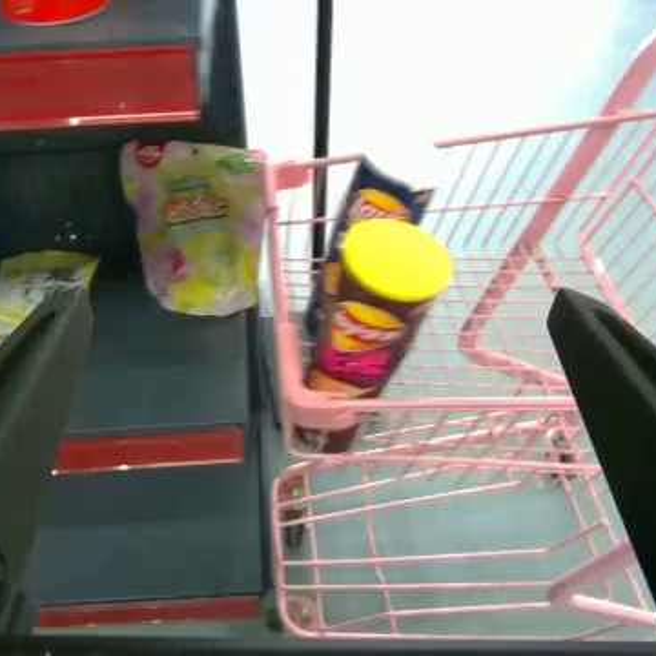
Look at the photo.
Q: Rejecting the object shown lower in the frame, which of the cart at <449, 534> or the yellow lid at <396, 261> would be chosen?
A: The yellow lid.
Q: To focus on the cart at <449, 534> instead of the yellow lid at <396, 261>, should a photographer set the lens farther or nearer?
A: Farther.
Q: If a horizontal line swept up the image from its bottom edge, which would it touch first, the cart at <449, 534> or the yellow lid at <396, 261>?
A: The cart.
